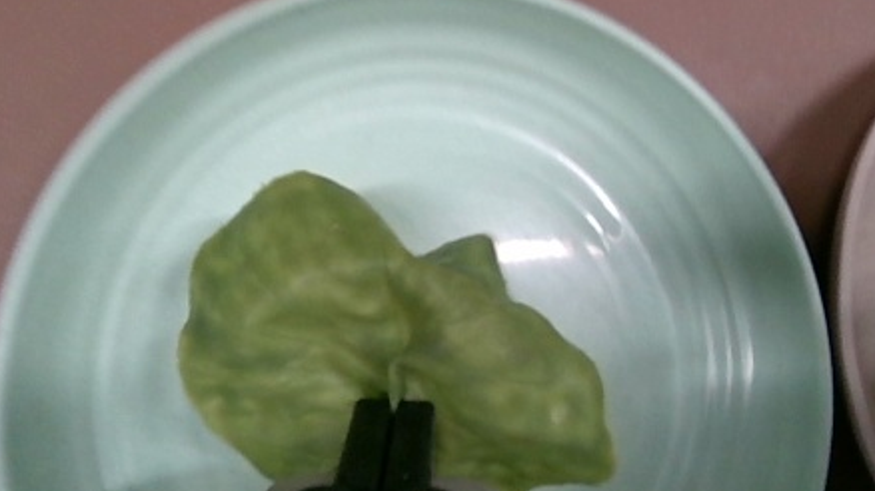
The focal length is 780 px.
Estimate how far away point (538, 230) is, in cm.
20.3
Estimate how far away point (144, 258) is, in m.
0.185
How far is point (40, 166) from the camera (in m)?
0.194
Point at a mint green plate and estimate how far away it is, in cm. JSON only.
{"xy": [596, 150], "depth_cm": 20.7}
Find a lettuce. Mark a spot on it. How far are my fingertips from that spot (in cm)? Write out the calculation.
Where the fingertips would meet: at (393, 470), depth: about 16.4 cm
Lettuce: at (388, 342), depth: about 16.2 cm
Ahead = object depth - fingertip depth = 16.2 - 16.4 = -0.2 cm
Right of the fingertips: about -0.1 cm
Down from the fingertips: about -2.8 cm
Total distance = sqrt(ahead^2 + right^2 + down^2) = sqrt((-0.2)^2 + (-0.1)^2 + (-2.8)^2) = 2.8 cm
